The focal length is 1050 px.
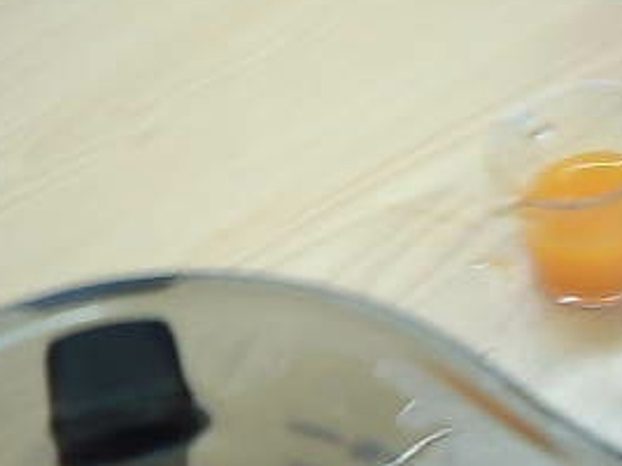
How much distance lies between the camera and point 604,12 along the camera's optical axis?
485 mm

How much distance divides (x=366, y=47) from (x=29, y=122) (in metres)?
0.189

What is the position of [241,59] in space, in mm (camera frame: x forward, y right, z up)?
(552, -36, 90)

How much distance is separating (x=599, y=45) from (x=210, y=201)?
0.188 meters

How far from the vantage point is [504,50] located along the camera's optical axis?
0.491 metres

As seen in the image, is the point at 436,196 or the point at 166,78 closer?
the point at 436,196

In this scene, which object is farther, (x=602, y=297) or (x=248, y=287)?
(x=248, y=287)

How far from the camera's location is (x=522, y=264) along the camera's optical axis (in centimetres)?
40.5

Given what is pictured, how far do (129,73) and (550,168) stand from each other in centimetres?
27.7

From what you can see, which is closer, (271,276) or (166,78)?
(271,276)

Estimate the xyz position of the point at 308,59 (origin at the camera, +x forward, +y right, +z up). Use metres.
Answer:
(0.535, -0.001, 0.087)

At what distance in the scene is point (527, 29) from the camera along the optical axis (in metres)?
0.495

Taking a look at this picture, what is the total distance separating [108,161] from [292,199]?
11.3 centimetres

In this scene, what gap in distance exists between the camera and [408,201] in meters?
0.446

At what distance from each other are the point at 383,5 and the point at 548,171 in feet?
0.641

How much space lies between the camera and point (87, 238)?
49.6 cm

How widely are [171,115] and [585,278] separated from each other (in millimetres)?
251

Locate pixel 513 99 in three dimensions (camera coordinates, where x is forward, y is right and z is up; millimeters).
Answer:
(467, 89, 59)

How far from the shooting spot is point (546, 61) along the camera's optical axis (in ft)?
1.564

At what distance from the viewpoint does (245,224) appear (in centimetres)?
46.9

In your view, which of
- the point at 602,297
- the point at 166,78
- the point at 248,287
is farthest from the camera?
the point at 166,78

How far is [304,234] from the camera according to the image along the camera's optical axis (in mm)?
453

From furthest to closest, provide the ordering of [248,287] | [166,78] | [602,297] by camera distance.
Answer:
[166,78]
[248,287]
[602,297]
